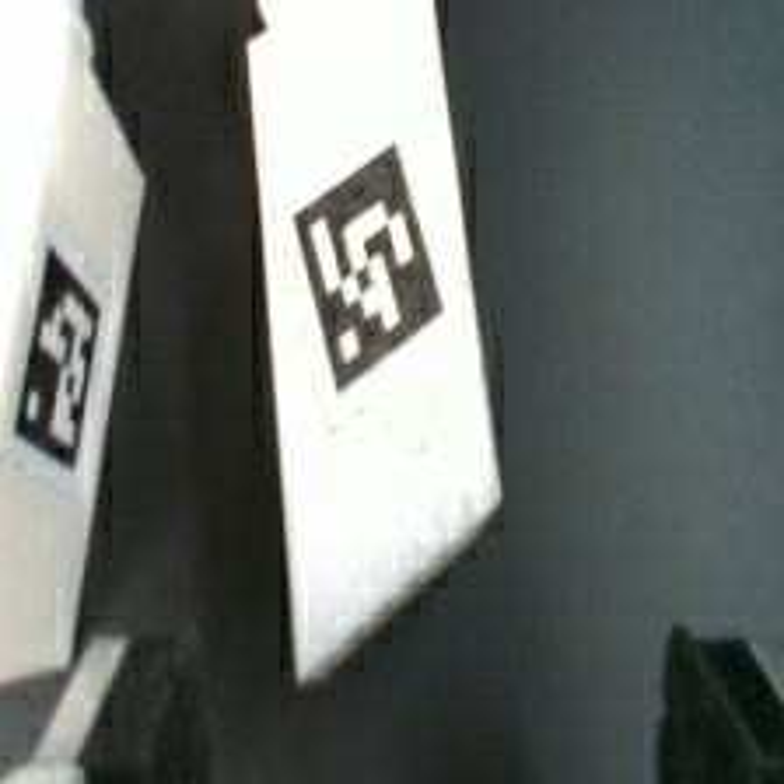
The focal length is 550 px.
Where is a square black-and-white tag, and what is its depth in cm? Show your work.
Location: (372, 274)
Endpoints: (314, 282), (426, 254)
Apparent span = sqrt((426 - 314)^2 + (282 - 254)^2) = 115 px
Actual span ≈ 1.9 cm
Depth = focal length * actual span / apparent span = 550 * 1.9 / 115 = 9.1 cm
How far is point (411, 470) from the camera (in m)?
0.09
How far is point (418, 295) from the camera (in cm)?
9.2
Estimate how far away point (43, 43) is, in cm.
9.8
